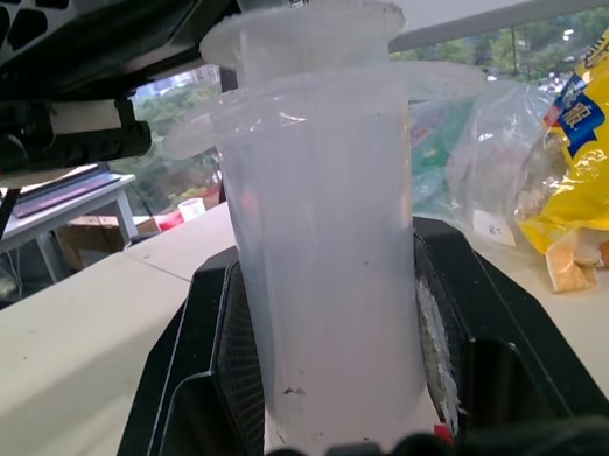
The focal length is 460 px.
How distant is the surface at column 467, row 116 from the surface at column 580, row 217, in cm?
18.0 centimetres
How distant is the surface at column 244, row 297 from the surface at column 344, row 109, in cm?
3.7 centimetres
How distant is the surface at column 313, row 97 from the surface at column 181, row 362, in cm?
4.3 centimetres
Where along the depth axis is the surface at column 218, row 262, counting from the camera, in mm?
85 millimetres
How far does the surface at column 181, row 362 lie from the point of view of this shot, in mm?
64 millimetres
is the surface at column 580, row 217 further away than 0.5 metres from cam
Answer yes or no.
no
